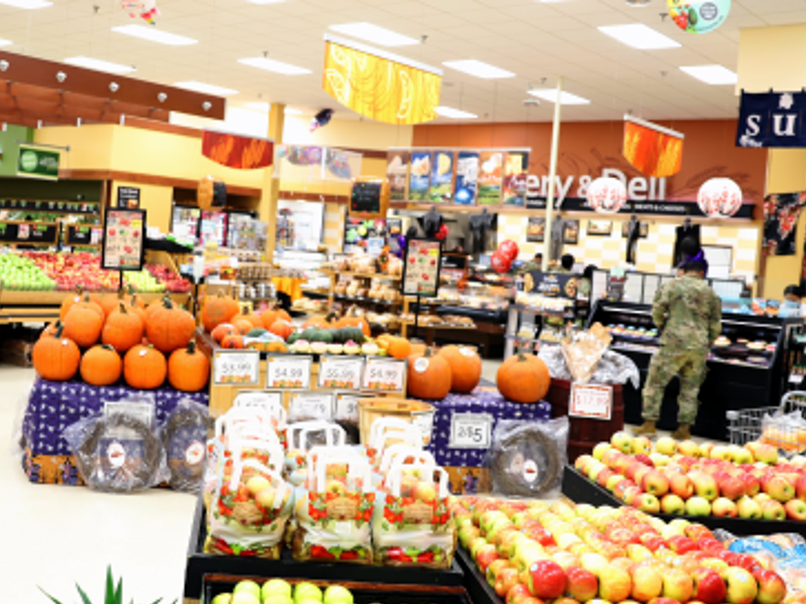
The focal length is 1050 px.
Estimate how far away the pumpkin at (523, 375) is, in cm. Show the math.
Opposite edges: (496, 378), (551, 378)
True size ~ 32.3 cm
Apparent size = 551 - 496 = 55 px
Depth = focal length * true size / apparent size = 1050 * 32.3 / 55 = 616.6 cm
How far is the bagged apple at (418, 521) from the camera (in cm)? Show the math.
Opposite edges: (414, 463), (414, 565)
True size ~ 22.2 cm
Apparent size = 565 - 463 = 102 px
Depth = focal length * true size / apparent size = 1050 * 22.2 / 102 = 228.5 cm
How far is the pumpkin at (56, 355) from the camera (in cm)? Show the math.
Opposite edges: (56, 323), (56, 381)
True size ~ 31.5 cm
Apparent size = 381 - 323 = 58 px
Depth = focal length * true size / apparent size = 1050 * 31.5 / 58 = 570.3 cm
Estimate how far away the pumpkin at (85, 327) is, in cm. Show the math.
Opposite edges: (83, 301), (83, 348)
True size ~ 26.9 cm
Apparent size = 348 - 301 = 47 px
Depth = focal length * true size / apparent size = 1050 * 26.9 / 47 = 601.0 cm
